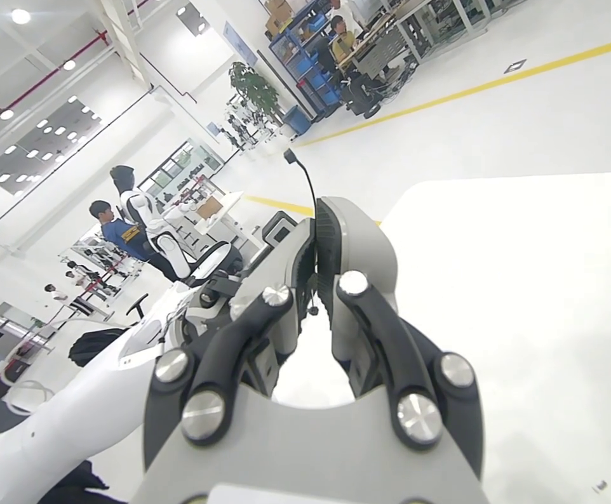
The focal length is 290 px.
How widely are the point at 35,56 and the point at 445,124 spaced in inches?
258.03

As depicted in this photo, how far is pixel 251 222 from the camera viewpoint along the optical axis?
382.2cm

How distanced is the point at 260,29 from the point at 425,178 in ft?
13.706

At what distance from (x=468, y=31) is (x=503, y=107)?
1837mm

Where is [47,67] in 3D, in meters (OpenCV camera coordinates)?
(-4.649, -3.346, 4.848)

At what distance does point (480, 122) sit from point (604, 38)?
2.527ft

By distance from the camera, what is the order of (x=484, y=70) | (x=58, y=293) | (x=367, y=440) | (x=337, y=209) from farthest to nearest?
1. (x=58, y=293)
2. (x=484, y=70)
3. (x=337, y=209)
4. (x=367, y=440)

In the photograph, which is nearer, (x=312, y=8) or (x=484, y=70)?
(x=484, y=70)

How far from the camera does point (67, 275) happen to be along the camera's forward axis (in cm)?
550.1

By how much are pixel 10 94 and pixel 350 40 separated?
5.890 metres

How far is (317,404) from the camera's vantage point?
0.515 m

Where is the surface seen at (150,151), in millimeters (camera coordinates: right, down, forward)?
(-3379, -2228, 6014)

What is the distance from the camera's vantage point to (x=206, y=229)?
2716mm

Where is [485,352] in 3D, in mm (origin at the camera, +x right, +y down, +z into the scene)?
(235, 127, 380)

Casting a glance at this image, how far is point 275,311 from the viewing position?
0.263ft

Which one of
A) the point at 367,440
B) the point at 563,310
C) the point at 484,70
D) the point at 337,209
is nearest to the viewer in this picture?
the point at 367,440

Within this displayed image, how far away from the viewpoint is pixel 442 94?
250.2cm

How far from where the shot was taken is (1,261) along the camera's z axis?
5.209m

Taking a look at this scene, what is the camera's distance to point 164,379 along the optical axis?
7.1cm

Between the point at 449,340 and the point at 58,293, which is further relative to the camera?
the point at 58,293

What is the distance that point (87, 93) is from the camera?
543.0 centimetres

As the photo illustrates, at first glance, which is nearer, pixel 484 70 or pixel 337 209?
pixel 337 209

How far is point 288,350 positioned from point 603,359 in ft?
1.259
